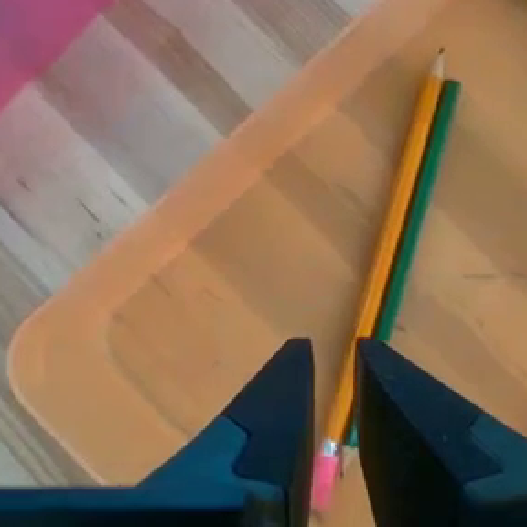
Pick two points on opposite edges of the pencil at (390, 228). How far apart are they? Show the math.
Physical size ≈ 20.3 cm
Edges: (315, 507), (438, 53)
Apparent size = √((438 − 315)² + (507 − 53)²) = 470 px
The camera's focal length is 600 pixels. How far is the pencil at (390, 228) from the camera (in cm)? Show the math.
Distance = focal length × physical size ÷ apparent size = 600 × 20.3 ÷ 470 = 25.9 cm
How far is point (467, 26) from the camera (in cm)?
25.6
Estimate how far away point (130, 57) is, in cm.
25.7
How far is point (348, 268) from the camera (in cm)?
25.8
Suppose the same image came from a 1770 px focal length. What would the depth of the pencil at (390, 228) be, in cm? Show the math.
Distance = focal length × physical size ÷ apparent size = 1770 × 20.3 ÷ 470 = 76.4 cm
